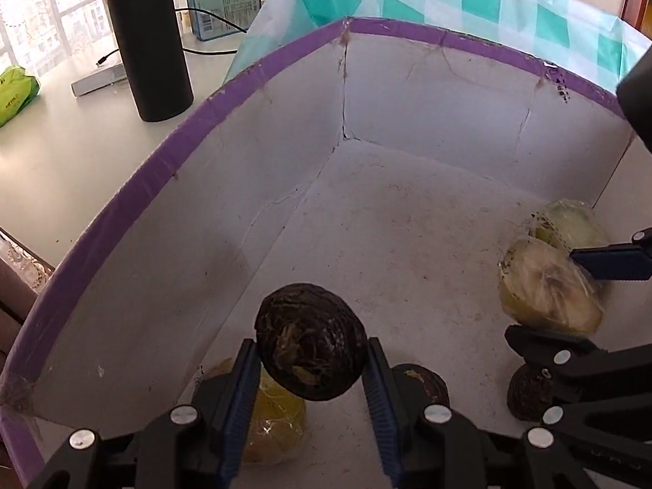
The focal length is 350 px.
Jaw opening for the dark brown wrinkled fruit (millimetres)? A rough figure will do. -> 35
Which is the far one, the dark brown wrinkled fruit or the teal box? -> teal box
i need the depth for the black flask
Report lengths in millimetres. A rough figure will do. -> 242
